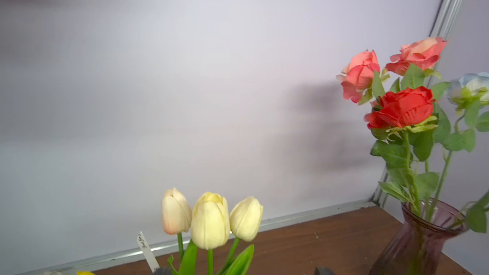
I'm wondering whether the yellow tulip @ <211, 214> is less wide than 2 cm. No.
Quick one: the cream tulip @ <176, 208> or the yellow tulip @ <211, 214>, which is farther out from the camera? The cream tulip.
